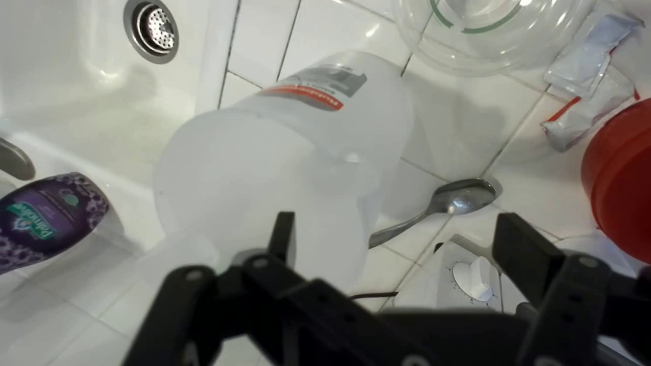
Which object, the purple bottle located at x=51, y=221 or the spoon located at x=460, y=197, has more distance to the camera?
purple bottle
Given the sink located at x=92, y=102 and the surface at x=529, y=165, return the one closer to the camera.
surface at x=529, y=165
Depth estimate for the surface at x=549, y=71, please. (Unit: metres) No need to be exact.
0.29
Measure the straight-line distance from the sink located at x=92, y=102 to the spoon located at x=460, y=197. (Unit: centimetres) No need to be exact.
66
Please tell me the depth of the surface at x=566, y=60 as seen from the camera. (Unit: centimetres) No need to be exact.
29
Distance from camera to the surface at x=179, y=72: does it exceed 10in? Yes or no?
yes
